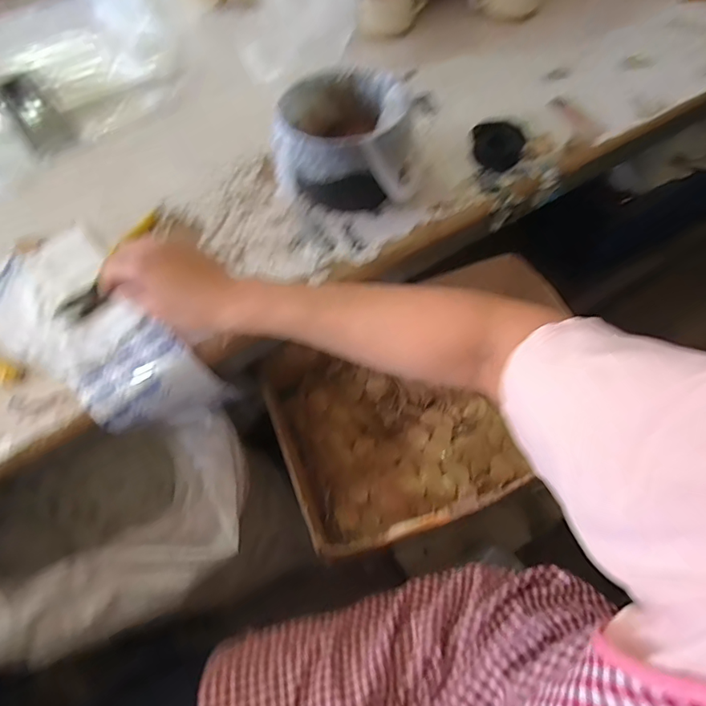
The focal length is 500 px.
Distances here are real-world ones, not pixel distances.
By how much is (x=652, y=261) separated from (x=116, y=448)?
1.286 meters

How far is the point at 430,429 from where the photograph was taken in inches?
28.83

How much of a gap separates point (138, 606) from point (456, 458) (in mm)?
443

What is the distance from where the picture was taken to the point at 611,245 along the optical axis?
1.290m

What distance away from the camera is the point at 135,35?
2.730 feet

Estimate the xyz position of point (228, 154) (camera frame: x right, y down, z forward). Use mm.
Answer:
(-173, -275, 688)

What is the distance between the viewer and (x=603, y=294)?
4.443 feet

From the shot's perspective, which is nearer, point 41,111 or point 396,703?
point 396,703

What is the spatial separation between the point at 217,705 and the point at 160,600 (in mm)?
206

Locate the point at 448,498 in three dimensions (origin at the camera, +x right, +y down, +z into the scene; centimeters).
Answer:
(12.9, 19.7, 67.4)

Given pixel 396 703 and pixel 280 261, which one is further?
pixel 280 261

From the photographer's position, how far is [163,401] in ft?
1.653

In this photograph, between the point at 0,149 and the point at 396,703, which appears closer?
the point at 396,703

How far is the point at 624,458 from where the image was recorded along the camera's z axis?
0.736 feet

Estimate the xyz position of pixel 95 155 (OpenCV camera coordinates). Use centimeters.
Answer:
(-37.1, -28.4, 71.6)

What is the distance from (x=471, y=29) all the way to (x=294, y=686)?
0.983 m

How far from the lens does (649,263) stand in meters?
1.272

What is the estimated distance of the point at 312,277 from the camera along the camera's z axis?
55.0cm

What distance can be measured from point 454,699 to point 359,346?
0.296 meters

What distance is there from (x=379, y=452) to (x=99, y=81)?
0.718 m

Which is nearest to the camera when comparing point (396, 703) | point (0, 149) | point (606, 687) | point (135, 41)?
point (606, 687)

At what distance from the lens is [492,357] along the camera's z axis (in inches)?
14.13

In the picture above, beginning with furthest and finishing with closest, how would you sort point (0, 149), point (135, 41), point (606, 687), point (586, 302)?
1. point (586, 302)
2. point (135, 41)
3. point (0, 149)
4. point (606, 687)
